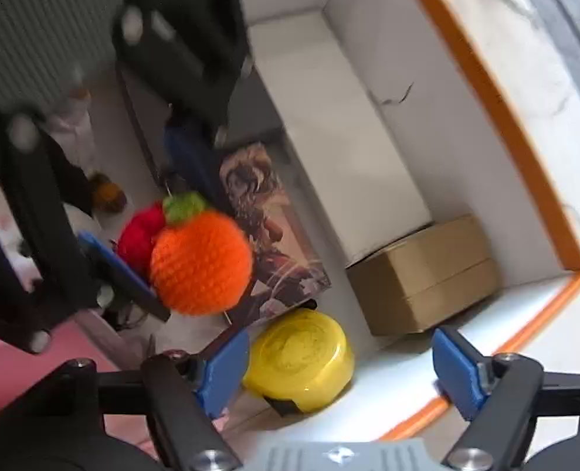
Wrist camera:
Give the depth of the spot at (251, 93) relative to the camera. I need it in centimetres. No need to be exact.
About 23 cm.
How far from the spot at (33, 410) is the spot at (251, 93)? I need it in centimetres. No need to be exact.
About 20 cm.
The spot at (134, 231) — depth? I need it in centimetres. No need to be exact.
About 17 cm.
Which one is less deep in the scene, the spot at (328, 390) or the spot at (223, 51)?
The spot at (223, 51).
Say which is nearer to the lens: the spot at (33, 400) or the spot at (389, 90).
The spot at (33, 400).
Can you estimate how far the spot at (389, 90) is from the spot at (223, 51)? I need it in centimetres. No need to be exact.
About 12 cm.
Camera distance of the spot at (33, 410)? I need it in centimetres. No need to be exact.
About 7 cm.
